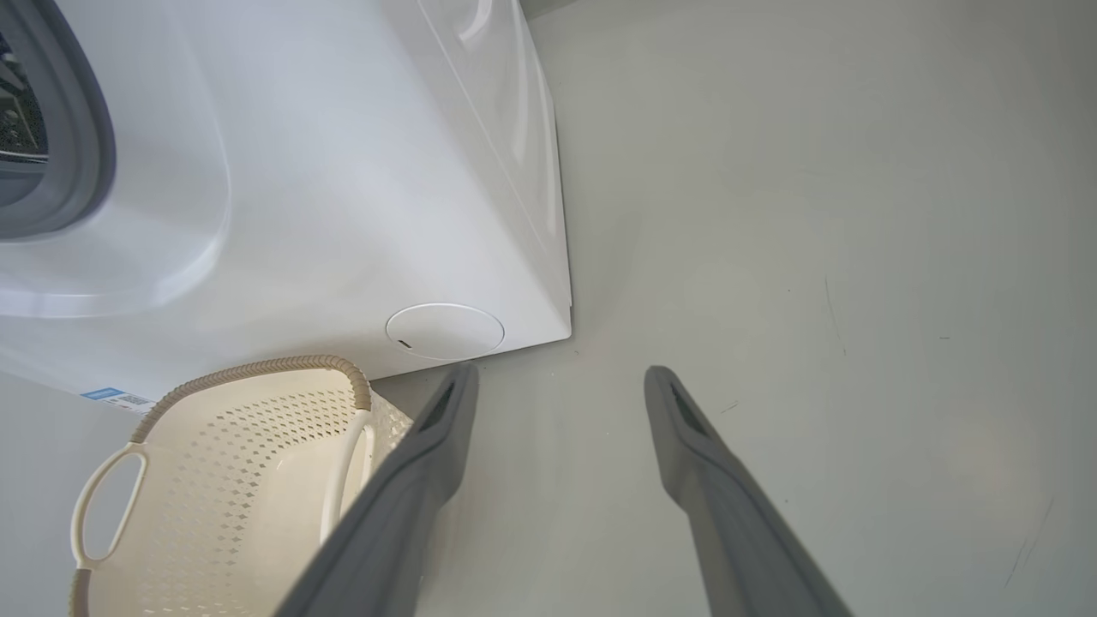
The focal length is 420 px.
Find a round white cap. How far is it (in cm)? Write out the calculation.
Location: (443, 329)
Endpoints: (386, 332), (504, 332)
Apparent size = 504 - 386 = 118 px
Actual size ~ 10.8 cm
Depth = focal length * actual size / apparent size = 420 * 10.8 / 118 = 38.4 cm
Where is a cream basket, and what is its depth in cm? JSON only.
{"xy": [223, 489], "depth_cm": 44.3}
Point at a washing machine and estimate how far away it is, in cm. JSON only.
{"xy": [326, 171], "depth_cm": 23.0}
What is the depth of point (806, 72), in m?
0.491
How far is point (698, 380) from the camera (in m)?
0.365
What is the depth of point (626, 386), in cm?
38.3
